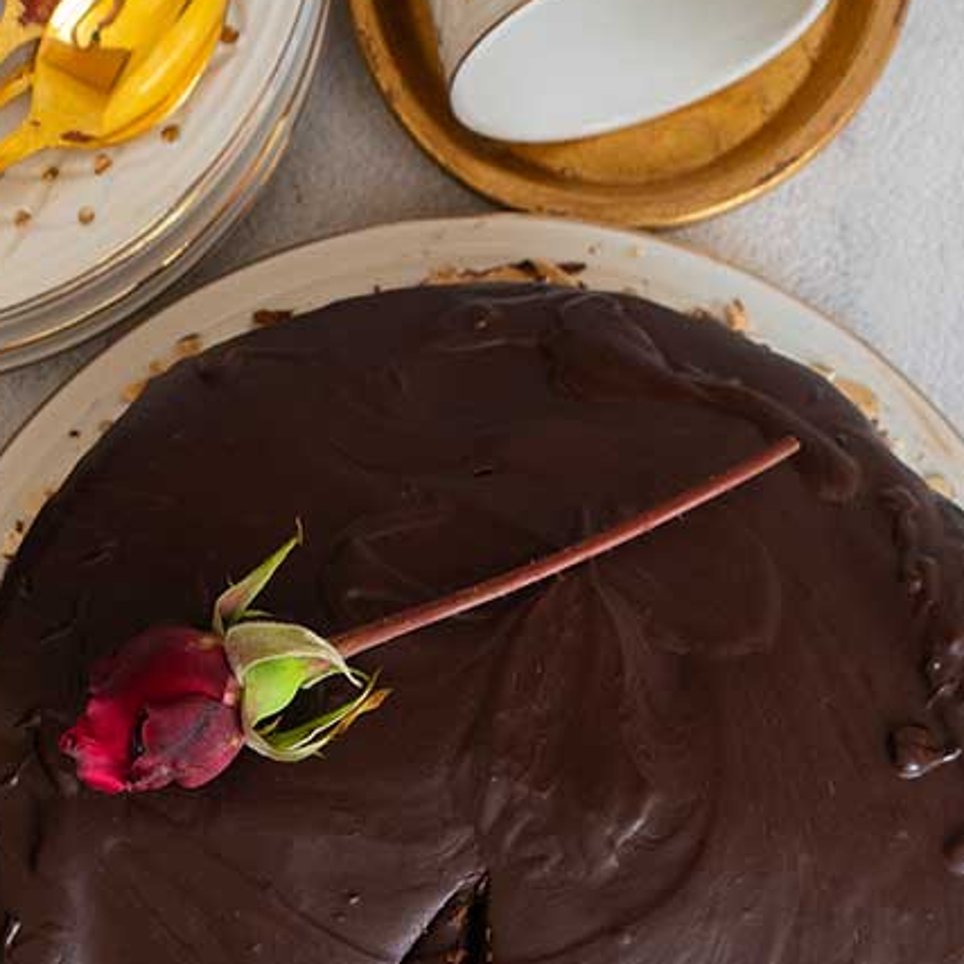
**Question:** Am I right that the red rose bud at pixel (213, 696) is closer to the camera than the surface at (570, 25), or not? Reply YES or NO.
**Answer:** YES

**Question:** Give the depth of the rose stem relative to the camera. In mm, please. No need to be exact.
**Answer:** 529 millimetres

**Question:** Could you check if the chocolate cake is closer to the camera than 300 millimetres? Reply YES or NO.
**Answer:** NO

